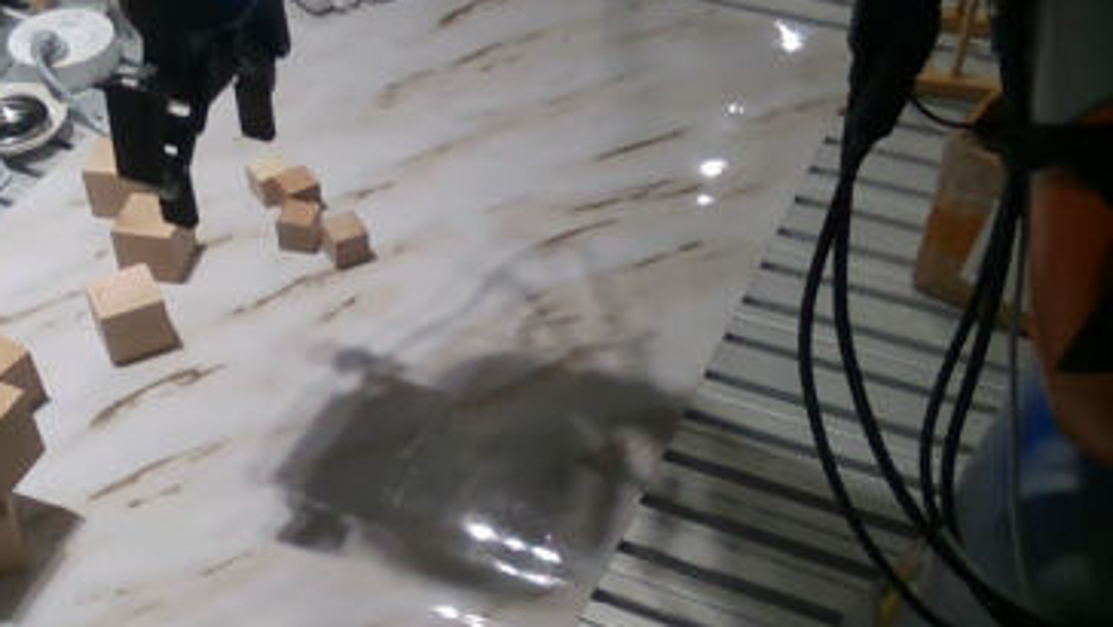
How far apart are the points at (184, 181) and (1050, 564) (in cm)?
48.9
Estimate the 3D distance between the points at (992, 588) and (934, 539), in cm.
4.2
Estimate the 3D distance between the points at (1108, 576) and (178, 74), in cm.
52.4
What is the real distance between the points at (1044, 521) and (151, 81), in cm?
49.7
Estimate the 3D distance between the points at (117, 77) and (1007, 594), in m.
0.512
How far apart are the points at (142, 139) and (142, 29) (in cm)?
5.6
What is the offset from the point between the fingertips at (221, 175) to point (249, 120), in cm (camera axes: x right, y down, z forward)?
1.4, -3.7, 1.8
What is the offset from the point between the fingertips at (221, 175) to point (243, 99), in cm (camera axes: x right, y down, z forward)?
1.2, -4.8, 0.9
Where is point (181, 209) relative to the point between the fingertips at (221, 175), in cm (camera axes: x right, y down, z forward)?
-1.7, 2.8, -4.0
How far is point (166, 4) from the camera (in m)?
0.716
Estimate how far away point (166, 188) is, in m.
0.782
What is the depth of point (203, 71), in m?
0.757
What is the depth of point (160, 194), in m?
0.788
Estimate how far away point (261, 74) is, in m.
0.822
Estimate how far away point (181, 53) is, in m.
0.743
